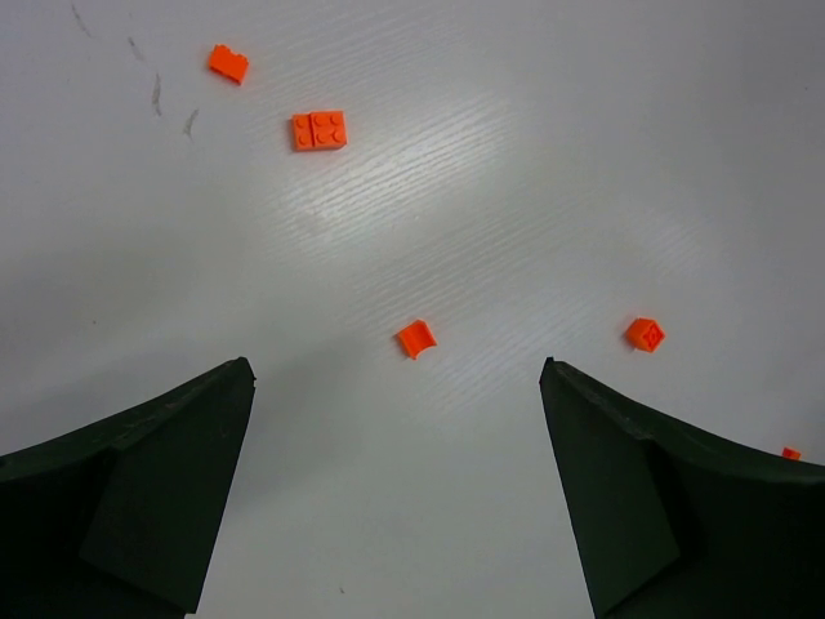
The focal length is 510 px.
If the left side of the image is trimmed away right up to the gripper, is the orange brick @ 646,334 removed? no
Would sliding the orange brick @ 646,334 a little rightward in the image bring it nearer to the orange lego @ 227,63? no
